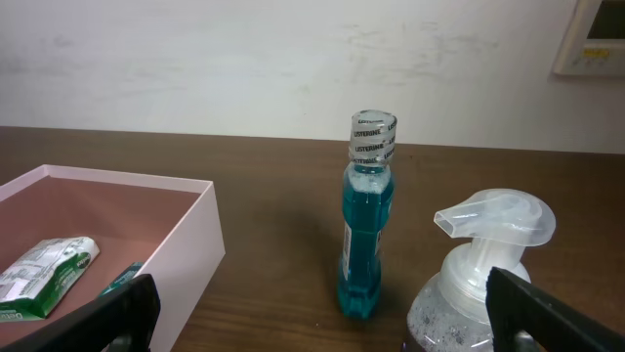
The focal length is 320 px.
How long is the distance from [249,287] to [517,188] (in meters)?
0.42

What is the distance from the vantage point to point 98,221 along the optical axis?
359 mm

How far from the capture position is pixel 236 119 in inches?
24.59

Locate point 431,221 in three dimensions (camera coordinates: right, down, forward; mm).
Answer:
(156, 59, 405)

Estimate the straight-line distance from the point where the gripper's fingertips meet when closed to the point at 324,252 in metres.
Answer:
0.26

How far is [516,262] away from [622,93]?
1.914 feet

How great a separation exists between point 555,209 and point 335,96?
1.235 ft

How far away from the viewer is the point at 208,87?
0.60 meters

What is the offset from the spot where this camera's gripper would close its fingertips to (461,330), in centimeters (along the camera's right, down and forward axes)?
(7.6, 4.2, 6.2)

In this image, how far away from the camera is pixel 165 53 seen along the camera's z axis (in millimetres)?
574

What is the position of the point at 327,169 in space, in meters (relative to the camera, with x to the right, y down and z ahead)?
(0.030, -0.009, 0.522)

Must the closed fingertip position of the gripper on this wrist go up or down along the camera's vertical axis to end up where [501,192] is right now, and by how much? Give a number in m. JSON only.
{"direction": "up", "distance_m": 0.027}

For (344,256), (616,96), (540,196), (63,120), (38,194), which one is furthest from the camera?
(63,120)

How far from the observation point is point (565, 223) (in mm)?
400

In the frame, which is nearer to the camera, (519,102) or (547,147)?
(519,102)

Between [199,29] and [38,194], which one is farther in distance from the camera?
[199,29]

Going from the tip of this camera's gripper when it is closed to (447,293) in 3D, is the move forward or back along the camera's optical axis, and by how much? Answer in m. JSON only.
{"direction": "forward", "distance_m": 0.068}

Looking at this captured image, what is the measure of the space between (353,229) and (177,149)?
18.12 inches

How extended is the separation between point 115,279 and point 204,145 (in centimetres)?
33.4

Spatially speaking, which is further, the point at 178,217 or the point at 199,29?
the point at 199,29

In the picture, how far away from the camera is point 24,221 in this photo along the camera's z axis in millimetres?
316

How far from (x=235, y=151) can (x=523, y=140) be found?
531 millimetres

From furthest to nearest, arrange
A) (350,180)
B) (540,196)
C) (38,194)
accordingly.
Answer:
(540,196) > (38,194) > (350,180)

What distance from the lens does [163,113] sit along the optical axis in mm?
635

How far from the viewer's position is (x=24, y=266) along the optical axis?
0.936 ft

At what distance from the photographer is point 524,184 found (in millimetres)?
484

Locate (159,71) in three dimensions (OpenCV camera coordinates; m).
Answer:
(-0.282, -0.194, 0.592)
